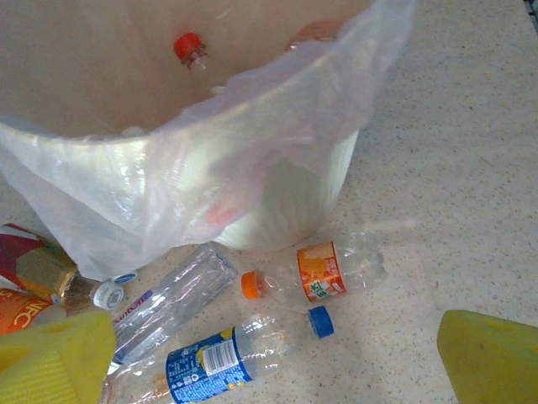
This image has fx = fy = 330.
<question>are your jaws right of the blue-capped bottle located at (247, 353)?
(a) Yes
(b) No</question>
<answer>a</answer>
<question>Going sideways, which direction moves the gripper away from the orange cap located at (249, 282): right or left?
(a) left
(b) right</question>
<answer>b</answer>
<question>Based on this camera view, which vertical direction (up or down) moves the gripper toward the blue-capped bottle?
(a) down
(b) up</question>
<answer>a</answer>
<question>Is the blue cap located at (320, 319) currently to the right of your hand?
(a) No
(b) Yes</question>
<answer>b</answer>
<question>Moving the gripper 23 centimetres ahead, are its fingertips carried past the blue cap located at (320, 319)?
(a) Yes
(b) No</question>
<answer>a</answer>
